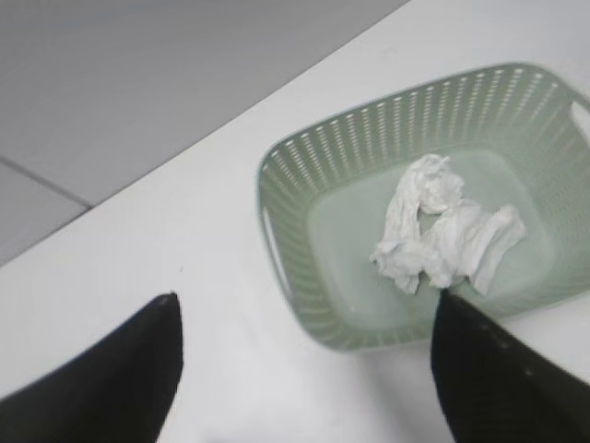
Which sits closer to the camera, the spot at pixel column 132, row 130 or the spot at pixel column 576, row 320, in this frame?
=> the spot at pixel column 576, row 320
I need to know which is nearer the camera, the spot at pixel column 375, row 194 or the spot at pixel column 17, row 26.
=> the spot at pixel column 17, row 26
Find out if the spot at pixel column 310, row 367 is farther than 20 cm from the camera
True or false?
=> true
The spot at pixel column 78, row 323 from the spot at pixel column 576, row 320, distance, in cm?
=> 38.4 cm
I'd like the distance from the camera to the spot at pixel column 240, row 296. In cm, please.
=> 36.8 cm
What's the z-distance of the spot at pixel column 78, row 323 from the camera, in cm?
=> 38.6 cm
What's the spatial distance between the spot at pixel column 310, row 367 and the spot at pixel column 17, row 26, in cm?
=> 28.9 cm
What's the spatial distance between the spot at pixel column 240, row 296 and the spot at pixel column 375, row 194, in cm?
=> 13.9 cm
